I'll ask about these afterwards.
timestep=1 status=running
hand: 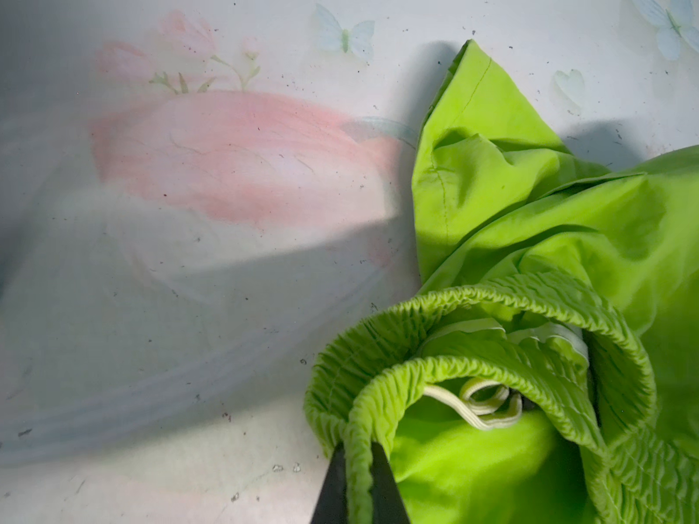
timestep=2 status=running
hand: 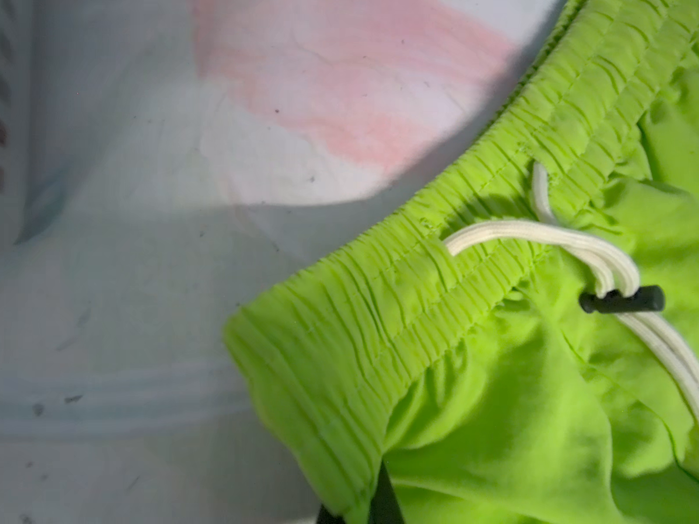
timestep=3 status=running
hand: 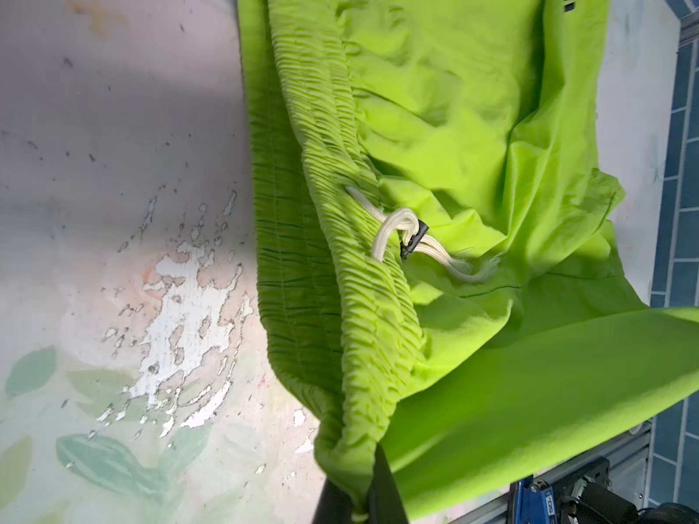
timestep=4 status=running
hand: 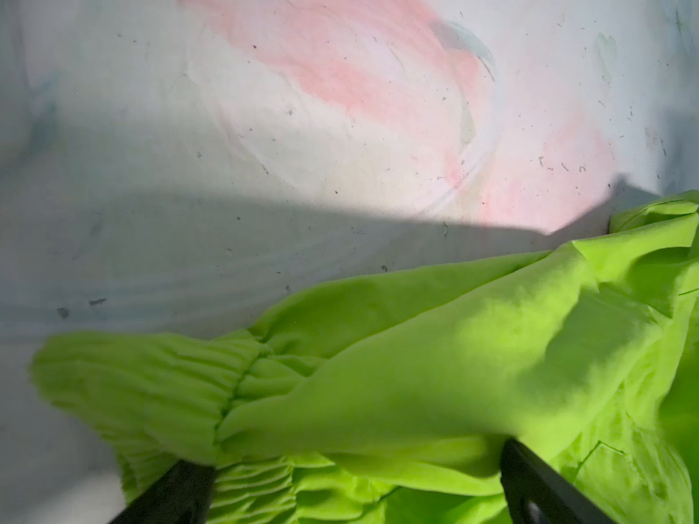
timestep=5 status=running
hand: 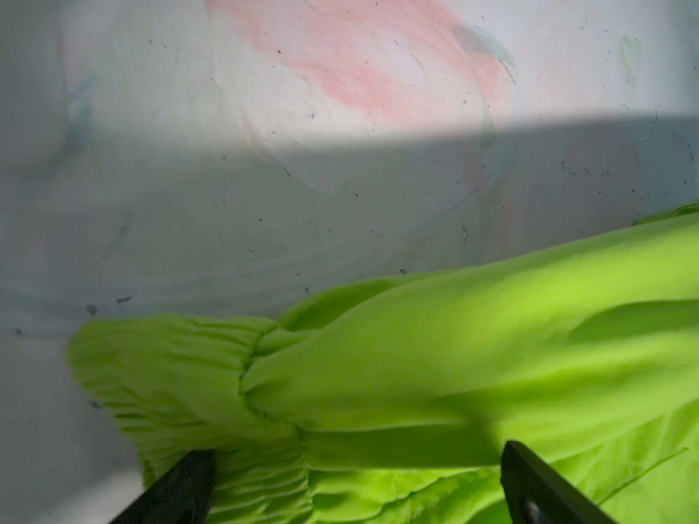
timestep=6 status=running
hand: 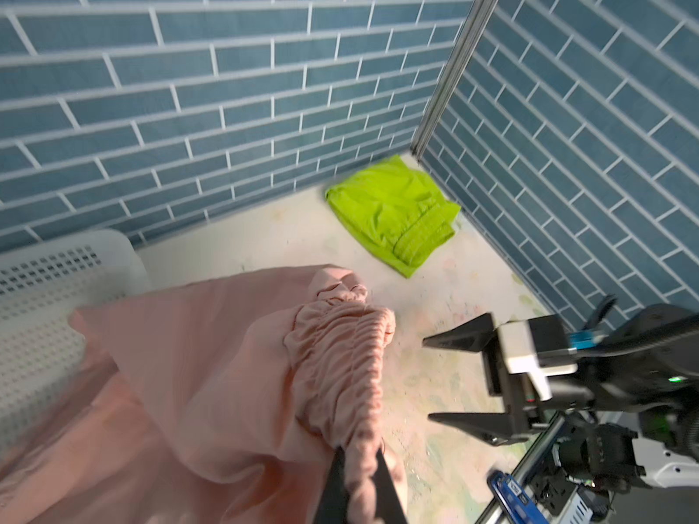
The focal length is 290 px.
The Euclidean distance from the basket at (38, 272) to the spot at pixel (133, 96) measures 10.9 in.
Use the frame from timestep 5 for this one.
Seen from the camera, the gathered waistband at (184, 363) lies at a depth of 3.7 in.
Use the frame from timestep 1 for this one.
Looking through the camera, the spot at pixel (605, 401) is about 5.6 in away.
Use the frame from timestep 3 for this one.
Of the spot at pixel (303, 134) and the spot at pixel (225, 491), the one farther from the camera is the spot at pixel (225, 491).
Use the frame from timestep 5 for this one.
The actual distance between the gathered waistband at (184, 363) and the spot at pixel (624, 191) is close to 12.9 in.
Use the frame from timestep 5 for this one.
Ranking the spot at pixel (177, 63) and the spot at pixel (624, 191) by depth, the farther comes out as the spot at pixel (624, 191).
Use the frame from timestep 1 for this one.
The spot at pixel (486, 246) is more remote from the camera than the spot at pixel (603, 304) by 1.3 in.
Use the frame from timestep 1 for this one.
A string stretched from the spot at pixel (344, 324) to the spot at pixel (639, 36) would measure 15.3 in.
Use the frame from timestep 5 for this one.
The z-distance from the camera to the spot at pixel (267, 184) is 4.9 in.
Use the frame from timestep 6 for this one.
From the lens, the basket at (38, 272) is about 17.3 in away.
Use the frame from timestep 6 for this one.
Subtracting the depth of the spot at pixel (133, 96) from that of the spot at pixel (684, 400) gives -7.8 in.
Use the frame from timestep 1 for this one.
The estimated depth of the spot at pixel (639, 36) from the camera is 11.6 in.
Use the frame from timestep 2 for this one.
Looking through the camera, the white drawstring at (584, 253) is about 4.3 in away.
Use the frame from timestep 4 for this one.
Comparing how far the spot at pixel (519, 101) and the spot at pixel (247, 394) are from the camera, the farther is the spot at pixel (519, 101).
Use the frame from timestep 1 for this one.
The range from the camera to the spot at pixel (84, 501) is 4.6 in.
